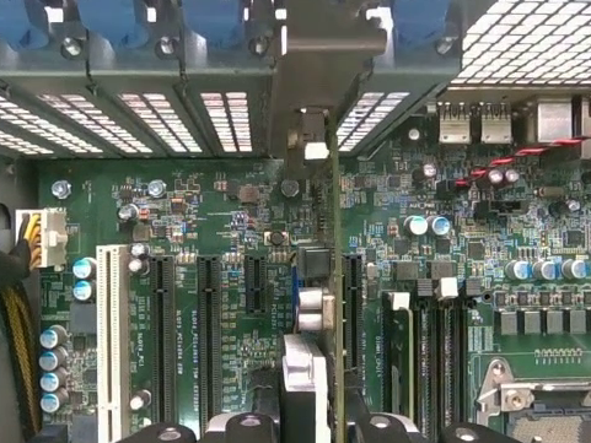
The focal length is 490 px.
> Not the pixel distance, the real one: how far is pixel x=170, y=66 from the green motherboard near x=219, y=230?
0.114 m
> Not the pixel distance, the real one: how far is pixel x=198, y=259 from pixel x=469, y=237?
0.122 m
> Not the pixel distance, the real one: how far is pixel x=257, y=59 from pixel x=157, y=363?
0.150 m
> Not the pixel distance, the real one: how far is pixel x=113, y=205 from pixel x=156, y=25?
0.125 m
